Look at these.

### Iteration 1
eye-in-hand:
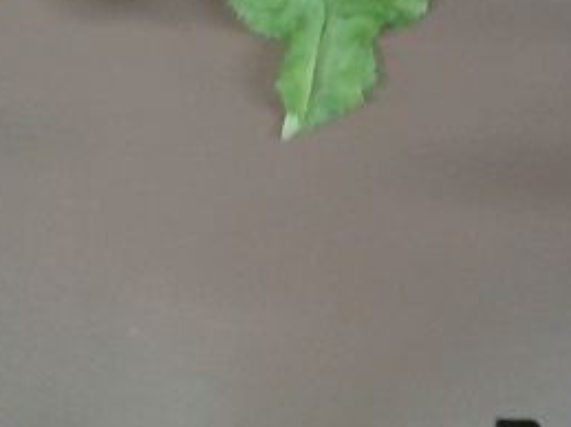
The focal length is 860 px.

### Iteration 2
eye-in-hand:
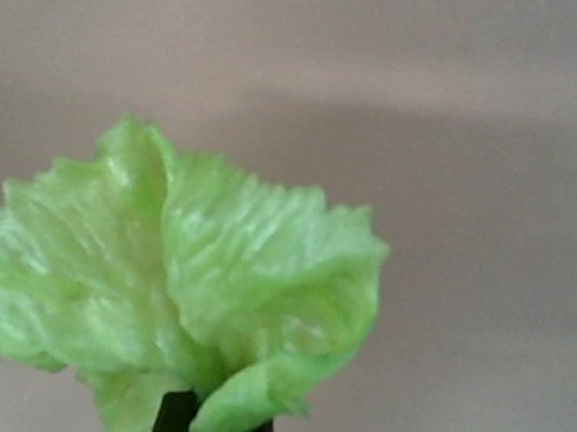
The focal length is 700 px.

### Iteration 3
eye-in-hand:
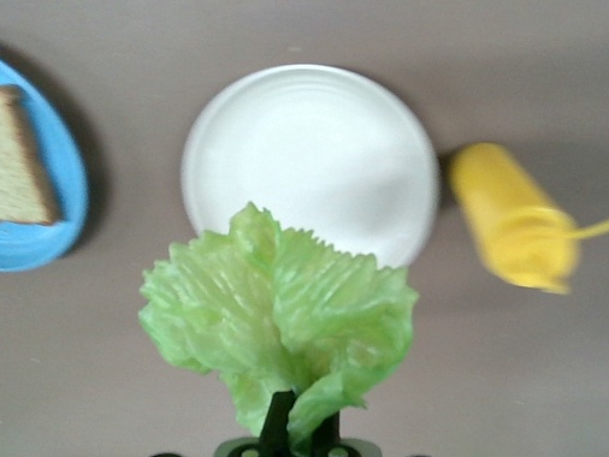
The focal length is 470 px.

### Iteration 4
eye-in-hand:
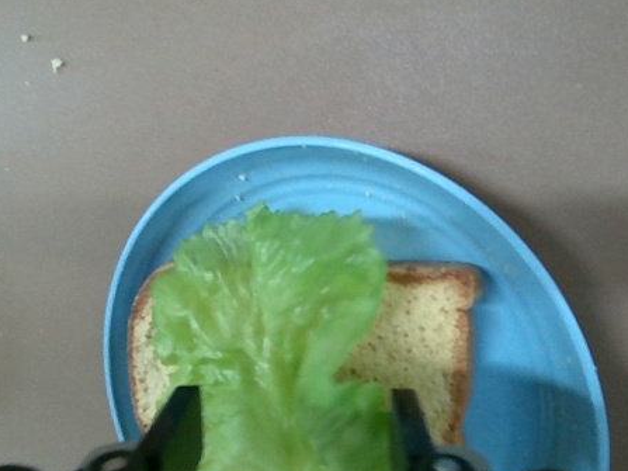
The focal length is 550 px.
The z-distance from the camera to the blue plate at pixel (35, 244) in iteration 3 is 43.0 centimeters.
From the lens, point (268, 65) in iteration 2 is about 19.2 centimeters away.
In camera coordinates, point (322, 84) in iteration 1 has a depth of 48.2 centimeters.
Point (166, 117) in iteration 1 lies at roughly 51.2 centimeters from the camera.
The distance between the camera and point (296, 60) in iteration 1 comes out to 47.4 centimeters.
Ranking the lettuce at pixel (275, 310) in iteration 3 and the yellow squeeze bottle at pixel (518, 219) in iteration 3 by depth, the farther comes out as the yellow squeeze bottle.
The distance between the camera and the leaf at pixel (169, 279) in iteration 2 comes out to 15.0 centimeters.
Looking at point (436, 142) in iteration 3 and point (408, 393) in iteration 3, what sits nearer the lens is point (436, 142) in iteration 3.
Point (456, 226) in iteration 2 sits 21.7 centimeters from the camera.
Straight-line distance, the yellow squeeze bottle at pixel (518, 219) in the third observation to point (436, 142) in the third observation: 14.6 centimeters.
